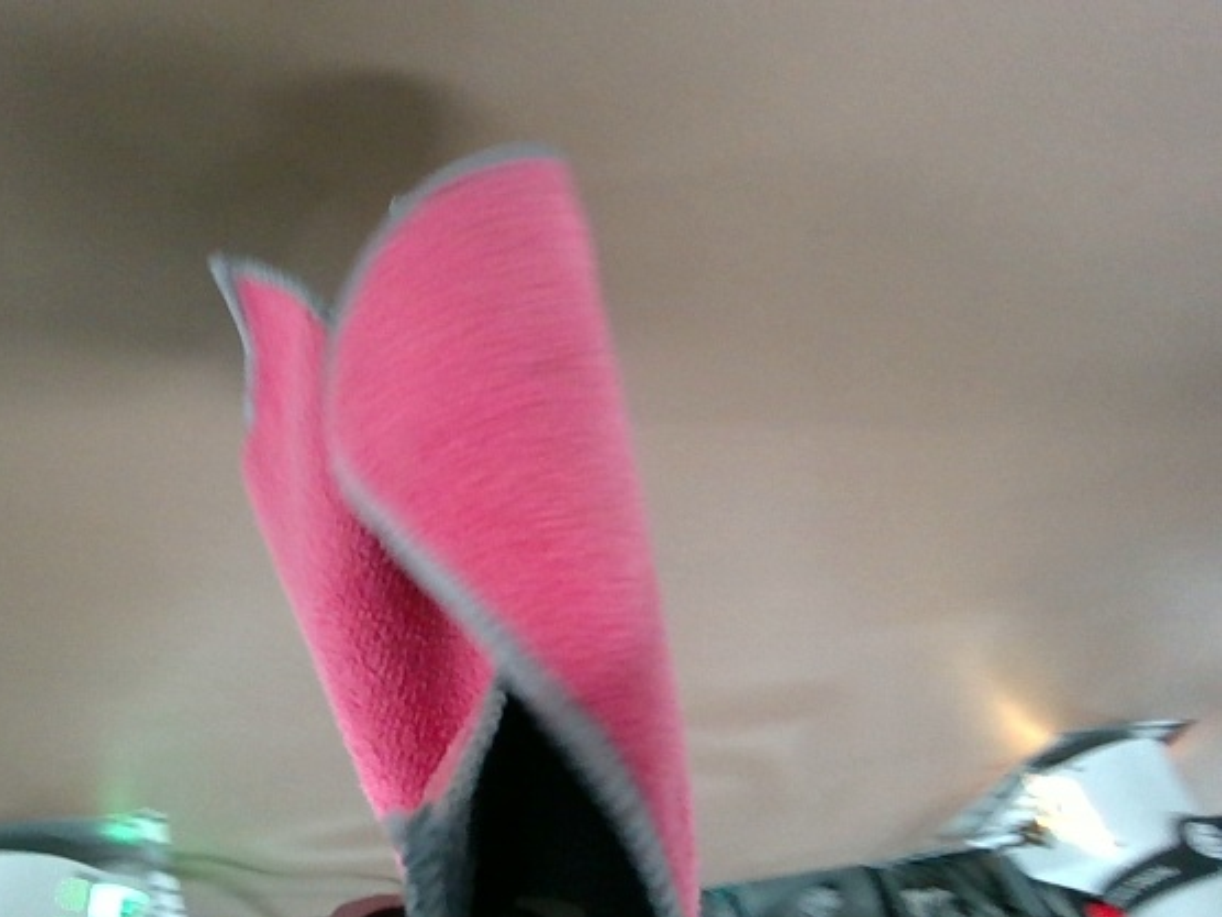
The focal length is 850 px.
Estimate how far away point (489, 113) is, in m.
0.307
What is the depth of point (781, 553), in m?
0.531
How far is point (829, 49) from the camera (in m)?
0.316
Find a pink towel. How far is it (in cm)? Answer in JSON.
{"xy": [442, 467], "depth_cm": 15.8}
